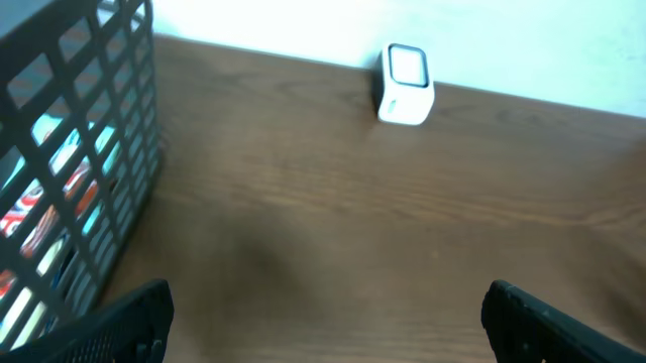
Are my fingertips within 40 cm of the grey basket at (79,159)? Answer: Yes
